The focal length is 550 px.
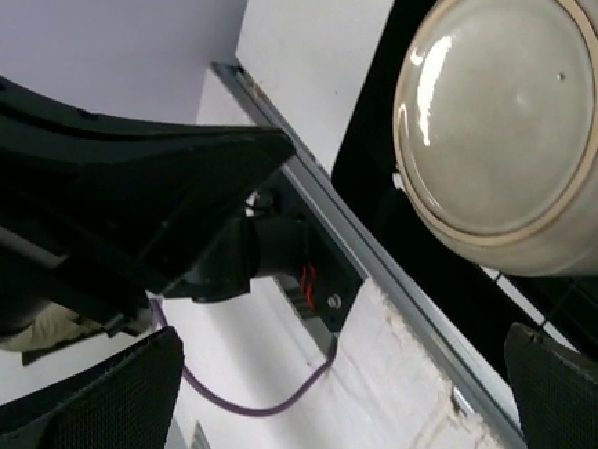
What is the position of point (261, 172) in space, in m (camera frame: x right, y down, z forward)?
(-0.016, -0.022, 0.239)

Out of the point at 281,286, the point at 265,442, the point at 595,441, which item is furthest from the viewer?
the point at 265,442

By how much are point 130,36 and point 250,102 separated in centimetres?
15.6

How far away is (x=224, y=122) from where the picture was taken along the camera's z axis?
0.70 m

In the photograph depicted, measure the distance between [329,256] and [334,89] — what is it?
0.15 meters

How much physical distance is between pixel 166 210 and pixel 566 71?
6.26 inches

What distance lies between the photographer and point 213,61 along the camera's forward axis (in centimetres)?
72.6

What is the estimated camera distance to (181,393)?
3.211 feet

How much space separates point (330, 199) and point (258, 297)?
0.20 metres

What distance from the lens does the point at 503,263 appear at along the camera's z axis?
21.5 centimetres

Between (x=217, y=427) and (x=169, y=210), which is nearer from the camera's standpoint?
(x=169, y=210)

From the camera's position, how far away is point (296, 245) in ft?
1.76

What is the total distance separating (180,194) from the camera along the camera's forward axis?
225 millimetres

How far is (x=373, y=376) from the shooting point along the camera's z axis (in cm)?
47.9

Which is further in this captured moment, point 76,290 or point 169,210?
point 169,210

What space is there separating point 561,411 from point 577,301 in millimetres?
195

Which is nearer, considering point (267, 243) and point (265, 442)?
point (267, 243)

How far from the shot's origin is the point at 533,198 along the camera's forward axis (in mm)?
197

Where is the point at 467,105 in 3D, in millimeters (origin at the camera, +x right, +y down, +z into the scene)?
(69, -49, 222)

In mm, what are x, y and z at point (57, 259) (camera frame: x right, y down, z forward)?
(-84, 12, 196)

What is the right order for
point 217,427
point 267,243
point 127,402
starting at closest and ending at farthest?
point 127,402 → point 267,243 → point 217,427

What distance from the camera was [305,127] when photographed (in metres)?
0.56
